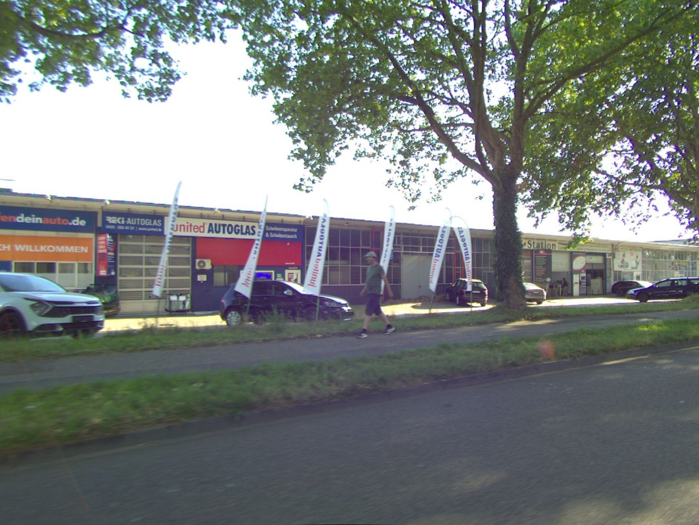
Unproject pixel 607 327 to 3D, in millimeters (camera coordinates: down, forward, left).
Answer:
(1428, 9778, -5855)

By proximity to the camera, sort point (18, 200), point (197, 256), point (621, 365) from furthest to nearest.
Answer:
1. point (197, 256)
2. point (18, 200)
3. point (621, 365)

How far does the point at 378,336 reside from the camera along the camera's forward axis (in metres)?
8.32

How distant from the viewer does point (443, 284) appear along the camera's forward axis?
3215 centimetres

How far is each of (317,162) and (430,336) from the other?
644 cm

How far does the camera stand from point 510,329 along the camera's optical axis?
372 inches

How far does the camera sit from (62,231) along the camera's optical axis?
19956mm

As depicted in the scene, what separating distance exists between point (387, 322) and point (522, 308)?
17.3 feet

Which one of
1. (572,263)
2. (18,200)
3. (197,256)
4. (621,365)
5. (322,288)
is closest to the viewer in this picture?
(621,365)

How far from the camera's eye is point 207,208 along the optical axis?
2331 cm

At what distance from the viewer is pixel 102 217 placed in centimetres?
2063

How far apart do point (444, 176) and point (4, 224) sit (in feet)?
63.8

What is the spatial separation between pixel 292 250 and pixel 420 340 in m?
18.7

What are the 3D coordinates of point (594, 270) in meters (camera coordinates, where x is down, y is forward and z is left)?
(0.85, 50.63, -28.79)

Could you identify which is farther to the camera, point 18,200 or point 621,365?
point 18,200

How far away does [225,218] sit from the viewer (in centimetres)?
2363

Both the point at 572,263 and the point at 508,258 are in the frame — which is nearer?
the point at 508,258

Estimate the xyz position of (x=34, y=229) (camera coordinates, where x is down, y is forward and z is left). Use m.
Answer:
(-1.43, 19.41, 14.23)

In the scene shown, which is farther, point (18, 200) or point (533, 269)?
point (533, 269)

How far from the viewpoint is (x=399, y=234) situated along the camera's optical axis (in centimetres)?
3005

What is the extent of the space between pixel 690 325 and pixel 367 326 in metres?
7.97

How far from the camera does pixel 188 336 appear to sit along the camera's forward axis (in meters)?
7.83

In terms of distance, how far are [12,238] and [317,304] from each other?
1613 centimetres
